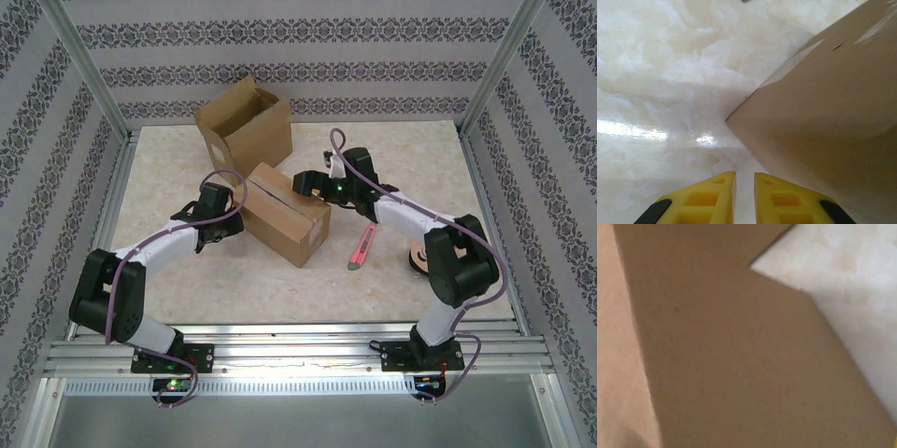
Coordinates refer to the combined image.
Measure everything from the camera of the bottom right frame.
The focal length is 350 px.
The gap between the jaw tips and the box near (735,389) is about 0.04m.
